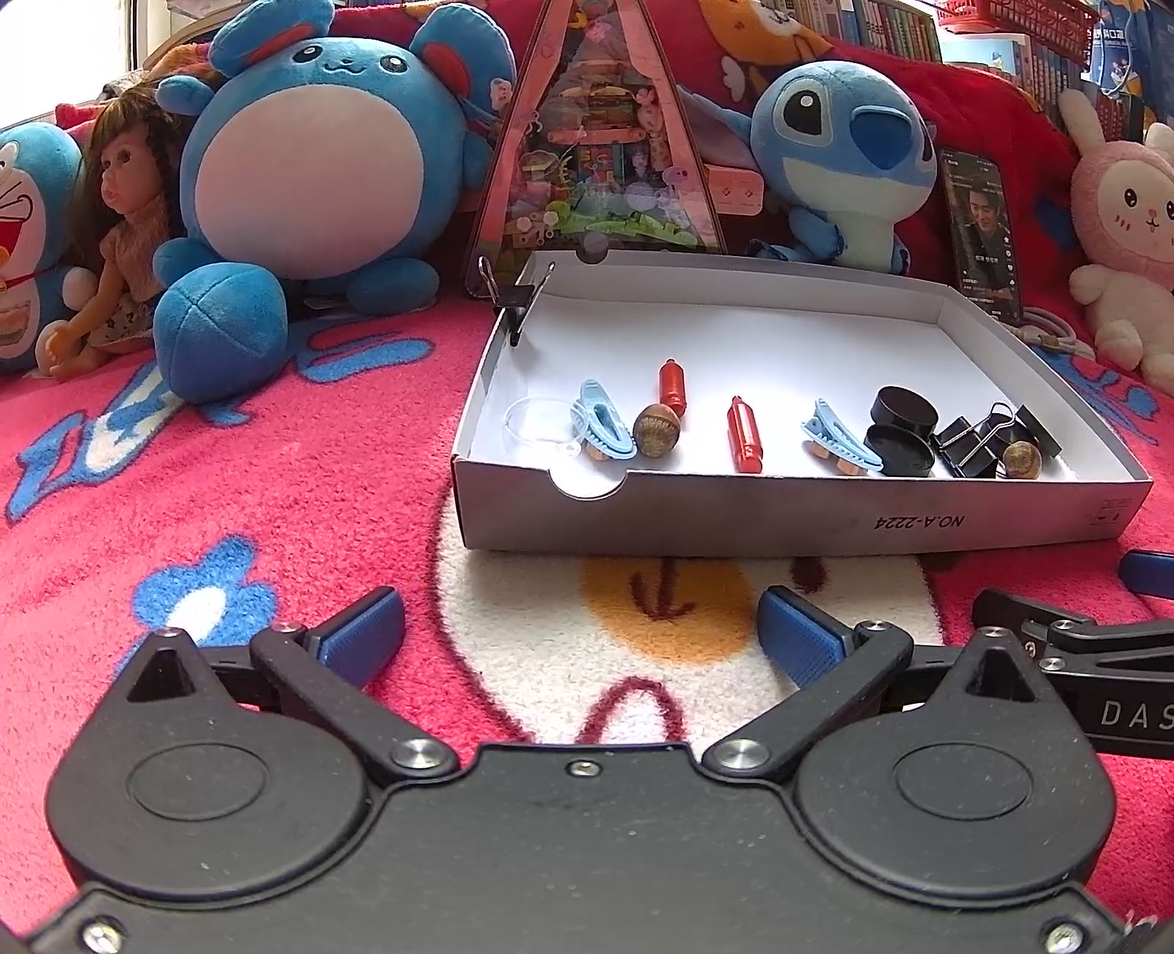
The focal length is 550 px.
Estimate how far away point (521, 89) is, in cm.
27.3
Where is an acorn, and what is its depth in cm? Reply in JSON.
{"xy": [658, 425], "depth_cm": 19.5}
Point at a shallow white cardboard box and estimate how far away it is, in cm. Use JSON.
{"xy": [780, 336], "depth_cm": 29.7}
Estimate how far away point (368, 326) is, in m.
0.315
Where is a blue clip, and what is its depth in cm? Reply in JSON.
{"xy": [605, 435], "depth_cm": 19.7}
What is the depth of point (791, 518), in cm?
15.3
